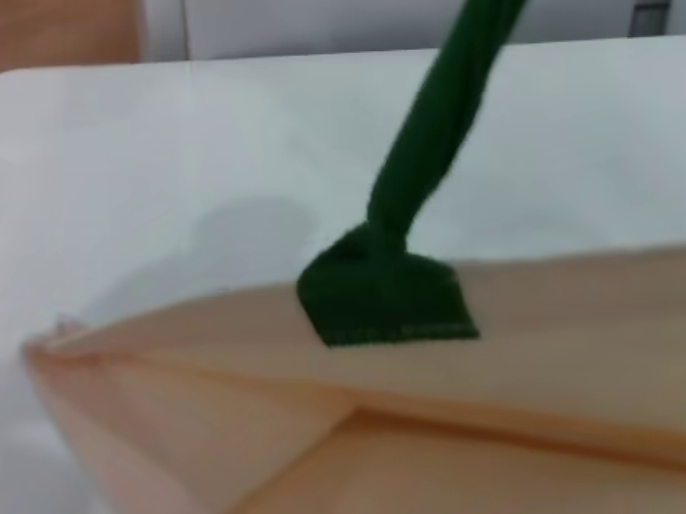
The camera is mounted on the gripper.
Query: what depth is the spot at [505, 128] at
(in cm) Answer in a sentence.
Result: Seen from the camera, the spot at [505, 128] lies at a depth of 63.2 centimetres.
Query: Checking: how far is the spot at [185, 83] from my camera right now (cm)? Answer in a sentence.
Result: The distance between the camera and the spot at [185, 83] comes out to 68.6 centimetres.
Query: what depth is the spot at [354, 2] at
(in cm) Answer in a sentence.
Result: The spot at [354, 2] has a depth from the camera of 76.3 centimetres.
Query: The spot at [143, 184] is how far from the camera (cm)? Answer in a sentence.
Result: Along the camera's viewing axis, the spot at [143, 184] is 57.9 centimetres out.
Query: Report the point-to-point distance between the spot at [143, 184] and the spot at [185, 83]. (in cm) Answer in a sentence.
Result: The vector from the spot at [143, 184] to the spot at [185, 83] has a length of 13.5 centimetres.
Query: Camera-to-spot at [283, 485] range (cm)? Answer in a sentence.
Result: The picture puts the spot at [283, 485] at a depth of 38.5 centimetres.
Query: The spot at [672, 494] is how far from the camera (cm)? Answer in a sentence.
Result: The depth at the spot at [672, 494] is 37.8 centimetres.
